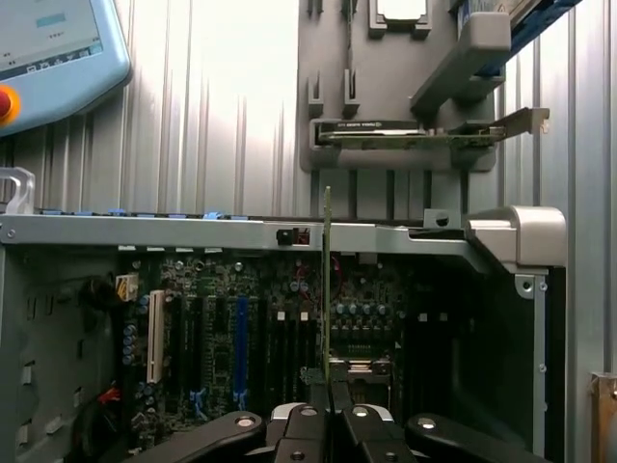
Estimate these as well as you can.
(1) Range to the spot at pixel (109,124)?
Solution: Looks like 39.4 centimeters.
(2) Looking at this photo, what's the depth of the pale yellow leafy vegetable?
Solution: No pale yellow leafy vegetable in view, so I can't say.
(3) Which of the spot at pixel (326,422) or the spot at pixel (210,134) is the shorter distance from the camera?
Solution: I'd say the spot at pixel (326,422).
